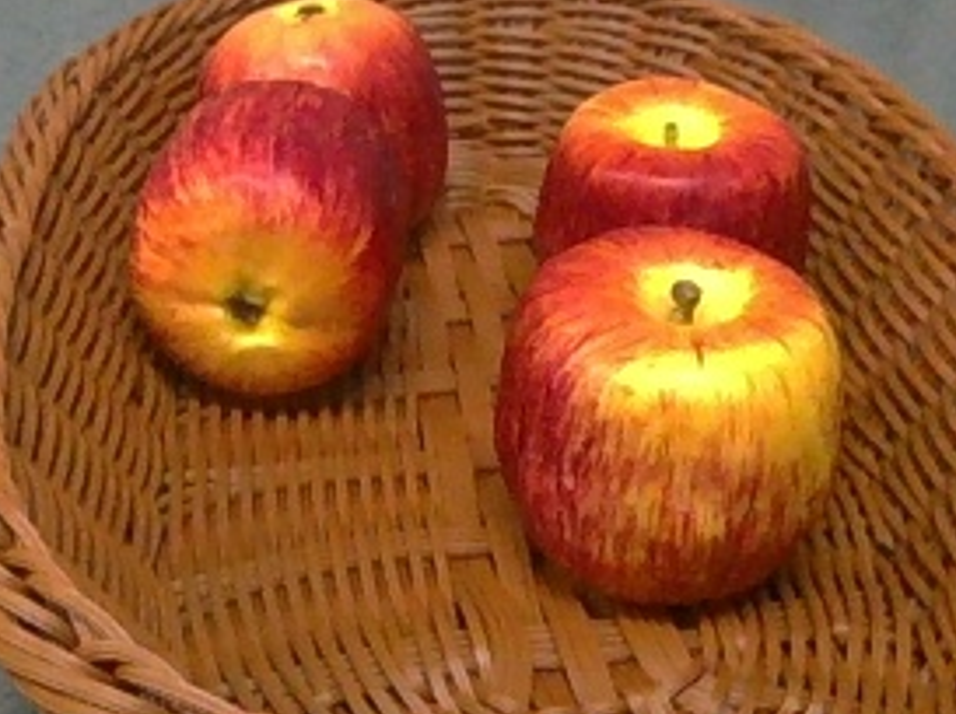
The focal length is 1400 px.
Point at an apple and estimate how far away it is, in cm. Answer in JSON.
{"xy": [667, 400], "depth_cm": 25.2}
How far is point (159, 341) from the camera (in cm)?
32.9
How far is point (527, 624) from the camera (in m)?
0.276
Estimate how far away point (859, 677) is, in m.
0.266
